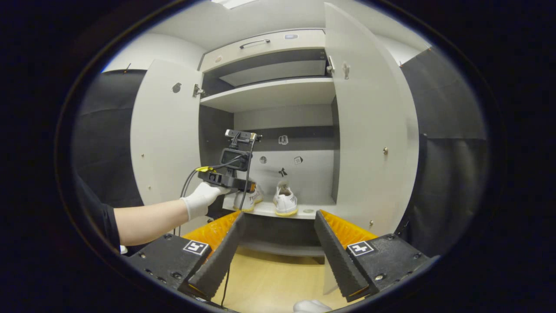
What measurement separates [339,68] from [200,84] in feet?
1.631

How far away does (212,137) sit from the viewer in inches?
21.18

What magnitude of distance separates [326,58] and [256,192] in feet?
2.095

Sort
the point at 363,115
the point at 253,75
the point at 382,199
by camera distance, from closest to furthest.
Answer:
the point at 382,199 → the point at 363,115 → the point at 253,75

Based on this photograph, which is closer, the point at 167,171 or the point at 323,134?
the point at 167,171

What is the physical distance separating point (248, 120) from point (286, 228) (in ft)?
2.098

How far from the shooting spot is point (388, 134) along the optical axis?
0.367 ft

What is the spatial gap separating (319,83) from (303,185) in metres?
0.502

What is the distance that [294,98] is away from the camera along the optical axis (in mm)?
497

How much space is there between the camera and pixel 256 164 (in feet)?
2.291

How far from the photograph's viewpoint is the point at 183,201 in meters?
0.207

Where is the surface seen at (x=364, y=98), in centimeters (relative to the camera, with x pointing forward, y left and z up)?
(15.5, -12.4, 10.0)

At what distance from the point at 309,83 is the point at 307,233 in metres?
0.654

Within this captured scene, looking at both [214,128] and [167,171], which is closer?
[167,171]

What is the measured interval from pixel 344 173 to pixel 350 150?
81 millimetres

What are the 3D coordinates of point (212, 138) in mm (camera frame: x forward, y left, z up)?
(541, 283, 101)

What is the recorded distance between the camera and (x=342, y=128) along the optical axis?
30.0 cm

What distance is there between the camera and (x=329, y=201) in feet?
1.768

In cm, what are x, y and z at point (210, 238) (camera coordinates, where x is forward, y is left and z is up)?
(8.4, 5.5, -7.1)

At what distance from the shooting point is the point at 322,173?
24.26 inches

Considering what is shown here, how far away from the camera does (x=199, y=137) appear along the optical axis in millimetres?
465

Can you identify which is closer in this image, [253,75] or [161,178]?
[161,178]

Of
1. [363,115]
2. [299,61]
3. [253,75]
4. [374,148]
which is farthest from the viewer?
[253,75]
